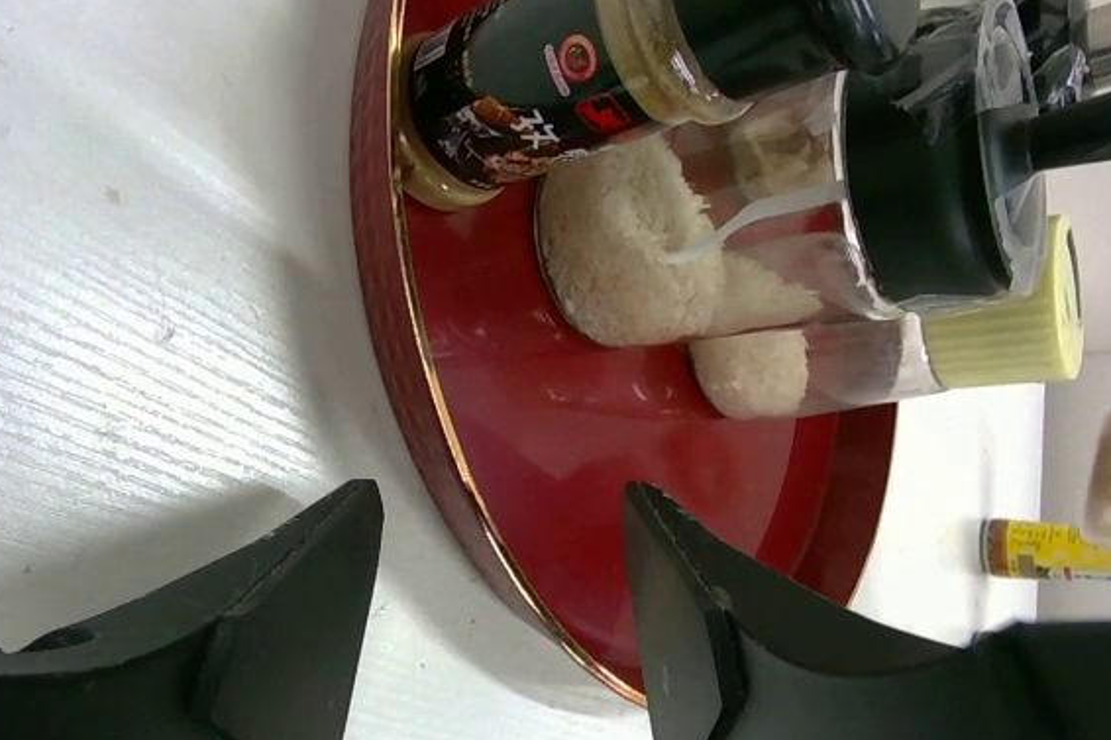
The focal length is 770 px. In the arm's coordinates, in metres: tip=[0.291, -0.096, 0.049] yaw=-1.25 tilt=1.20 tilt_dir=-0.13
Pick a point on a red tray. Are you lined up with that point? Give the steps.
Red tray: at (530, 422)
Spot straight below the gripper: (456, 498)
Error right in the image ≈ 0.047 m
Error up in the image ≈ 0.020 m
Image right, in the arm's axes = (cos(yaw), sin(yaw)) = (cos(-1.25), sin(-1.25)) = (0.315, -0.949)
Image up, in the arm's axes = (-sin(yaw), cos(yaw)) = (0.949, 0.315)
Move = error right * image right + error up * image up = 0.047 * (0.315, -0.949) + 0.020 * (0.949, 0.315) = (0.034, -0.038) m
New position = tip + move = (0.291, -0.096) + (0.034, -0.038) = (0.325, -0.134) m
Length of the move = sqrt(0.034^2 + (-0.038)^2) = 0.051 m
Lined up (within 0.02 m)? 0.051 >= 0.02, so no
